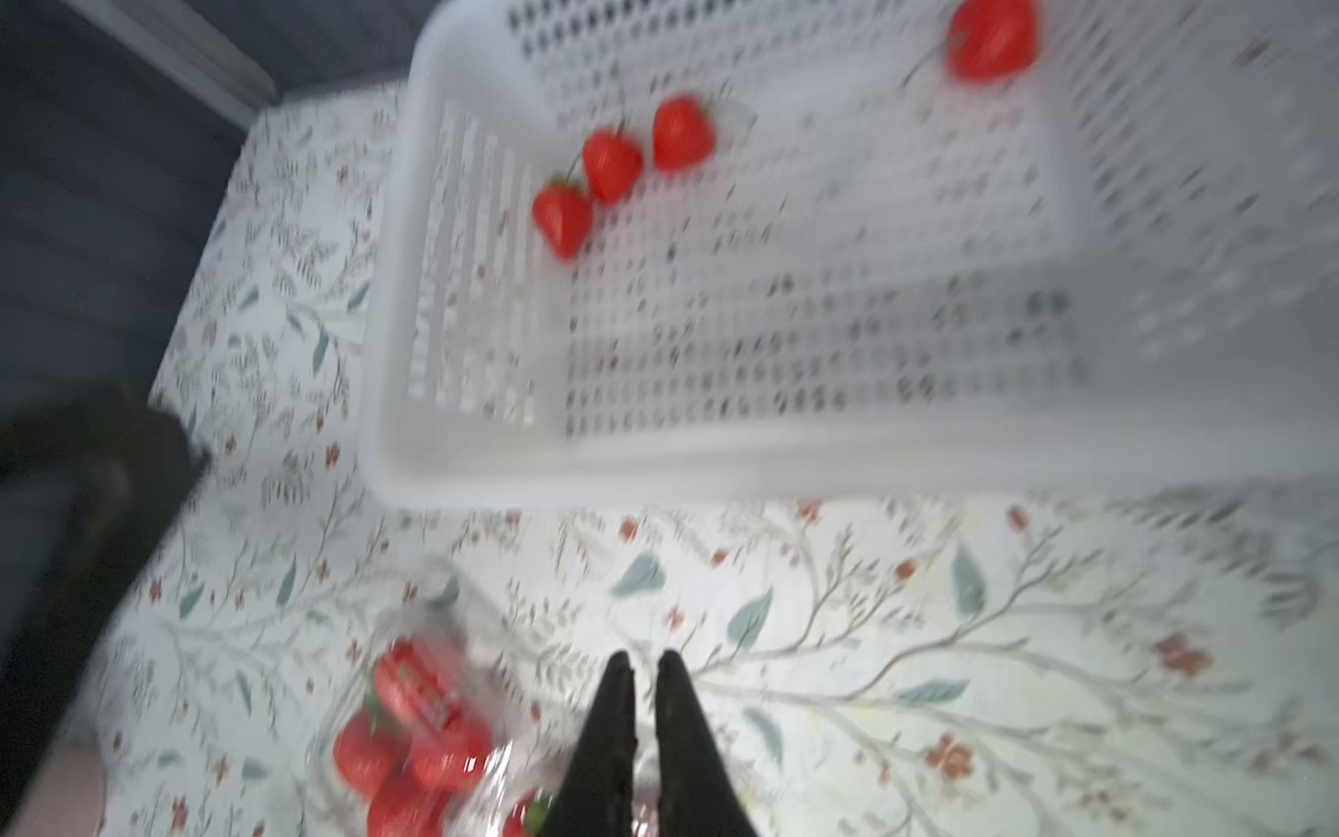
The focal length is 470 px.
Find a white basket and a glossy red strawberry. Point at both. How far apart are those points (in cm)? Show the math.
White basket: pixel (946, 286), depth ≈ 23.3 cm
Glossy red strawberry: pixel (681, 132), depth ≈ 26.7 cm
Difference across the image ≈ 15.7 cm
Depth difference = 26.7 - 23.3 = 3.4 cm
Distance = √(difference across the image² + depth difference²) = √(15.7² + 3.4²) = 16.1 cm
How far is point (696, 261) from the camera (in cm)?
28.5
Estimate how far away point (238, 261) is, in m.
0.471
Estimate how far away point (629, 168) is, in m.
0.293
